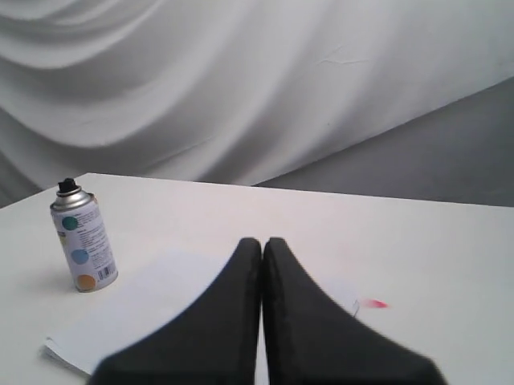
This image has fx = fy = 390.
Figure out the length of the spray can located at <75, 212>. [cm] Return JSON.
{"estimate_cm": 16.1}

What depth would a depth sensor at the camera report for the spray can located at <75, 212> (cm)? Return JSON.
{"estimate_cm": 52.5}

